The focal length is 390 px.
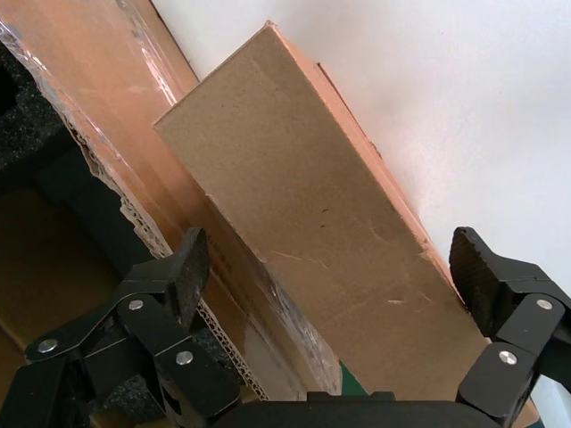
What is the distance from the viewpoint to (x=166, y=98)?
0.265m

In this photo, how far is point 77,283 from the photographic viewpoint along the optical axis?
1.513 feet

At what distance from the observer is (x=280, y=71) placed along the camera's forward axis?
4.69 inches

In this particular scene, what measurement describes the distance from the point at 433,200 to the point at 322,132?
0.991 feet

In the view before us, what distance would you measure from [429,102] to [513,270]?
10.53 inches

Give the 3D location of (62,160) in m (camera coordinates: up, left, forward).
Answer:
(0.055, 0.229, 0.406)

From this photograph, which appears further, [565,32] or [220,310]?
[565,32]

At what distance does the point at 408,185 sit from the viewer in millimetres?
386

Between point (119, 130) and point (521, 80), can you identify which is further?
point (521, 80)

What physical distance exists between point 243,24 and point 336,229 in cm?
27.0

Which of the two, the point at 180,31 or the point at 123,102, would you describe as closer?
the point at 123,102

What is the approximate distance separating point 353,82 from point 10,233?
0.389m

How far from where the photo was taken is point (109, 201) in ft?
1.454

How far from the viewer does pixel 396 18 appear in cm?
32.5

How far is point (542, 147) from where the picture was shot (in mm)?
362

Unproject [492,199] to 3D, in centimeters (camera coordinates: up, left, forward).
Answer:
(1.5, -21.0, 38.7)

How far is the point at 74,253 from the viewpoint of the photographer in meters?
0.466
